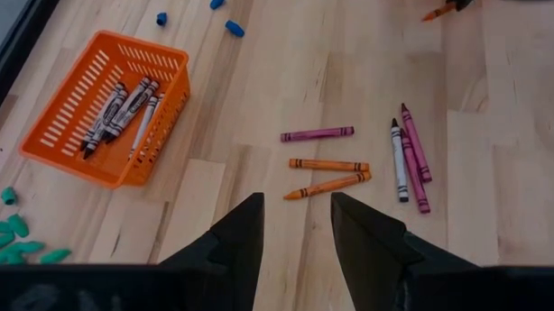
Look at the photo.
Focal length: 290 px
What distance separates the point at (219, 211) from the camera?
The point at (219, 211) sits about 29.8 cm away.
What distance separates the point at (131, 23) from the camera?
The point at (131, 23) sits about 39.0 cm away.
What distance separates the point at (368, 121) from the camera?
The point at (368, 121) sits about 32.6 cm away.
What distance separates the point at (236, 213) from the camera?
The point at (236, 213) sits about 8.5 cm away.
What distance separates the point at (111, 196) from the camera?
The point at (111, 196) sits about 30.9 cm away.
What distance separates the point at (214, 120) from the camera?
The point at (214, 120) sits about 33.4 cm away.
